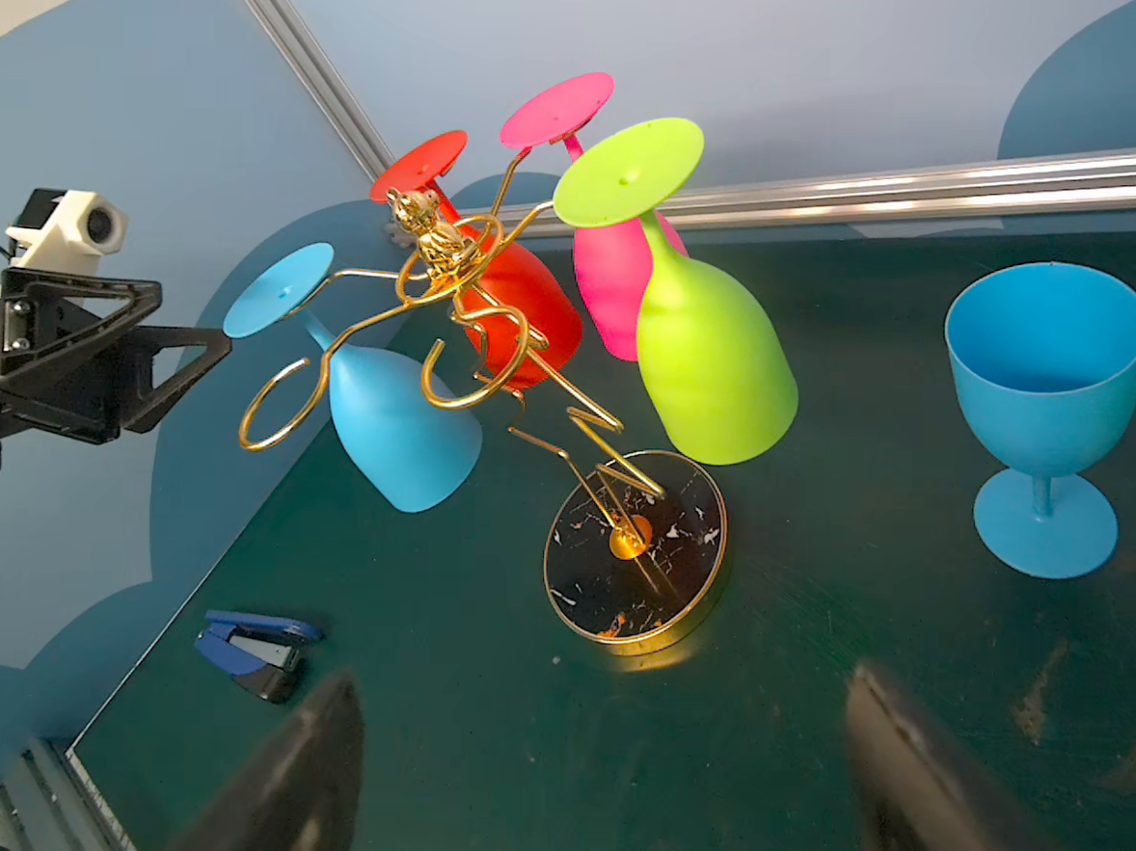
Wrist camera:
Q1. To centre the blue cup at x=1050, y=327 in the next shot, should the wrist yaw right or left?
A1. right

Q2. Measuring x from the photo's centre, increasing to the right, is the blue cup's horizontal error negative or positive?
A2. positive

